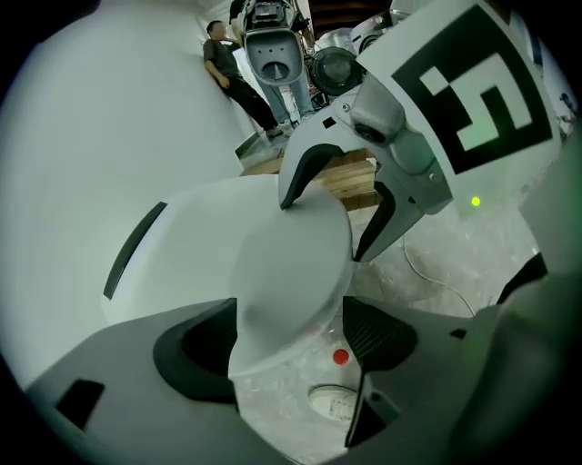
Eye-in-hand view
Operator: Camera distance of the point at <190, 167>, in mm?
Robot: 652mm
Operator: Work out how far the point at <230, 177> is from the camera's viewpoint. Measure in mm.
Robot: 1019mm
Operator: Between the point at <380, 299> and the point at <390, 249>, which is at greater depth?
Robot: the point at <390, 249>
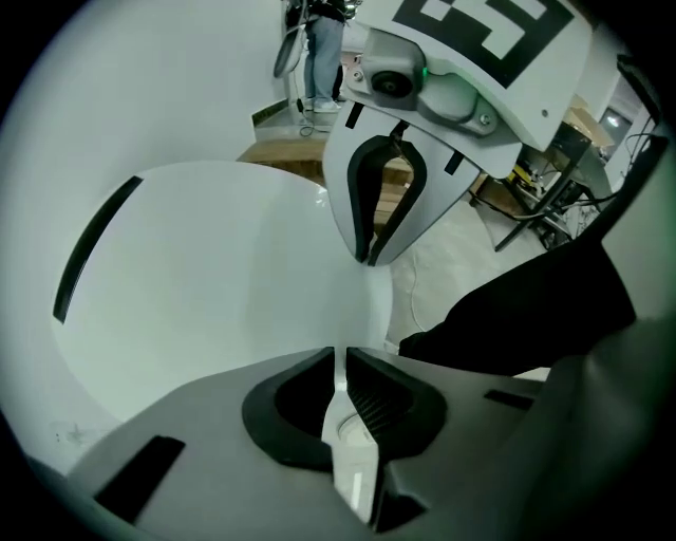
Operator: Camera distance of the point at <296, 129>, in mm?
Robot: 850mm
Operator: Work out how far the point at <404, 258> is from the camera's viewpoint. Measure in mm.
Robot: 717mm
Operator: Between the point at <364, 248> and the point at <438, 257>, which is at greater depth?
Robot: the point at <438, 257>
